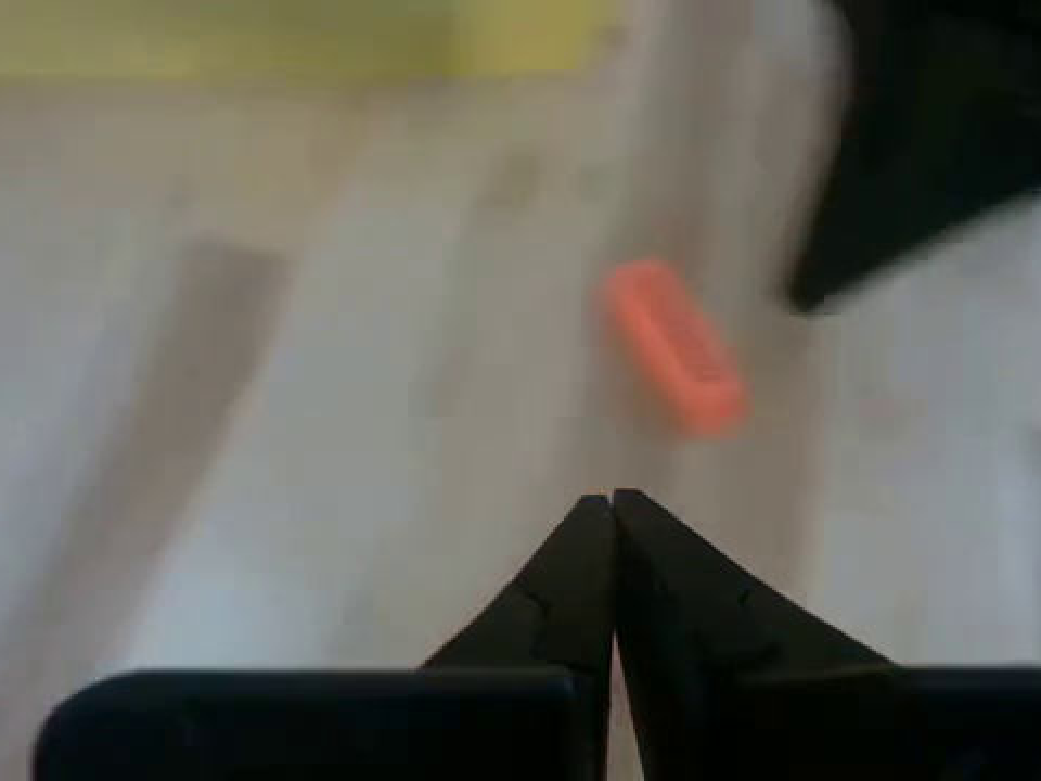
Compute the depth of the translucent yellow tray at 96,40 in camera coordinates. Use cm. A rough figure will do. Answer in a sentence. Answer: The z-distance from the camera to the translucent yellow tray at 96,40 is 21 centimetres.
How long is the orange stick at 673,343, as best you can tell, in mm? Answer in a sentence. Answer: The overall length of the orange stick at 673,343 works out to 66 millimetres.
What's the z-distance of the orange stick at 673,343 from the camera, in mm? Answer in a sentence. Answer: The distance from the camera to the orange stick at 673,343 is 233 millimetres.
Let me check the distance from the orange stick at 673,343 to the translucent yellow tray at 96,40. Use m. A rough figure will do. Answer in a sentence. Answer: The estimated distance from the translucent yellow tray at 96,40 to the orange stick at 673,343 is 0.20 metres.
